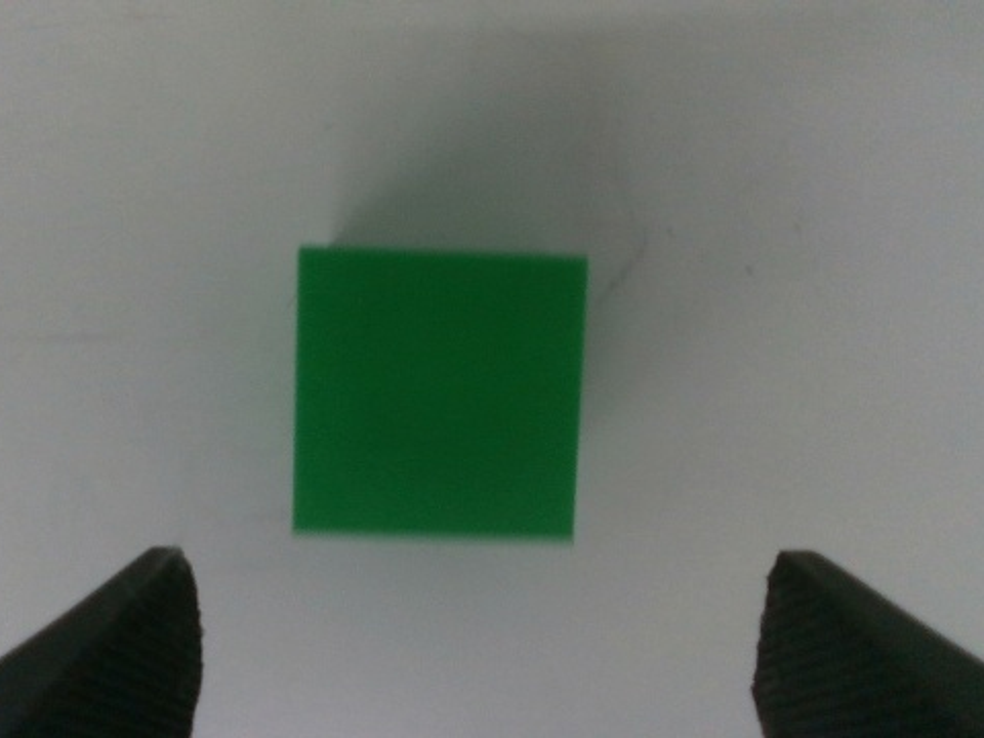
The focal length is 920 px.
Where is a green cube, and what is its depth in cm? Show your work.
Location: (437, 390)
Endpoints: (435, 535), (443, 250)
Span in pixels = √((443 − 435)² + (535 − 250)²) = 285 px
Physical span ≈ 4.8 cm
Distance = focal length × physical span ÷ span in pixels = 920 × 4.8 ÷ 285 = 15.5 cm
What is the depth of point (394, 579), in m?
0.209
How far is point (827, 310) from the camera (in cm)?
20.4
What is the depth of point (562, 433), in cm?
15.5
